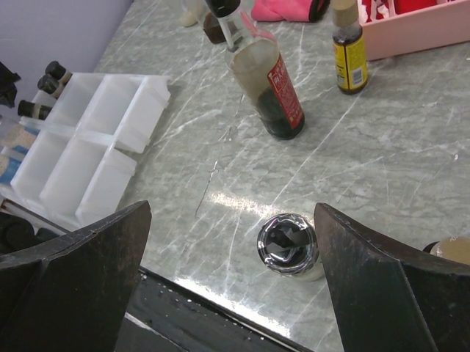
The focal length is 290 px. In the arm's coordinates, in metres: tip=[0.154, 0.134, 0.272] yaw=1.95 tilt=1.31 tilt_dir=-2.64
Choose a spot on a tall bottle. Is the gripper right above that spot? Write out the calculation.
Tall bottle: pixel (253, 59)
Going straight down, the gripper lands at: (302, 253)
Offset right in the image: about -0.024 m
Offset up in the image: about 0.204 m
Image right, in the arm's axes = (cos(yaw), sin(yaw)) = (cos(1.95), sin(1.95)) = (-0.370, 0.929)
Image up, in the arm's axes = (-sin(yaw), cos(yaw)) = (-0.929, -0.370)
Move = offset right * image right + offset up * image up = -0.024 * (-0.370, 0.929) + 0.204 * (-0.929, -0.370) = (-0.181, -0.098) m
Goal = tip + move = (0.154, 0.134) + (-0.181, -0.098) = (-0.027, 0.036) m
Distance to move = sqrt((-0.181)^2 + (-0.098)^2) = 0.206 m
Lined up (within 0.02 m)? 0.206 >= 0.02, so no
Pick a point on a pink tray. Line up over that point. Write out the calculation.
Pink tray: pixel (441, 25)
Going straight down, the gripper lands at: (302, 253)
Offset right in the image: about 0.195 m
Offset up in the image: about 0.294 m
Image right, in the arm's axes = (cos(yaw), sin(yaw)) = (cos(1.95), sin(1.95)) = (-0.370, 0.929)
Image up, in the arm's axes = (-sin(yaw), cos(yaw)) = (-0.929, -0.370)
Move = offset right * image right + offset up * image up = 0.195 * (-0.370, 0.929) + 0.294 * (-0.929, -0.370) = (-0.345, 0.072) m
Goal = tip + move = (0.154, 0.134) + (-0.345, 0.072) = (-0.191, 0.206) m
Distance to move = sqrt((-0.345)^2 + 0.072^2) = 0.352 m
Lined up before the move (within 0.02 m)? 0.352 >= 0.02, so no
